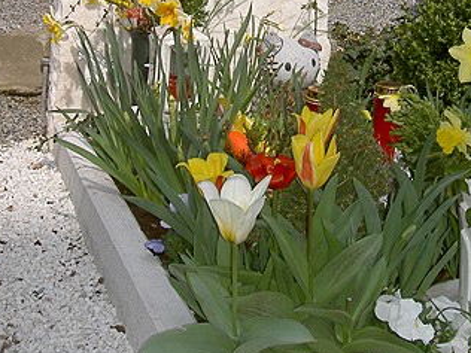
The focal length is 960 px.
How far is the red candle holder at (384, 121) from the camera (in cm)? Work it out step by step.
Edge pixels: (391, 82), (386, 156)
Physical size ≈ 26.1 cm
Size in pixels = √((391 - 386)² + (156 - 82)²) = 74 px
Distance = focal length × physical size / size in pixels = 960 × 26.1 / 74 = 338.6 cm
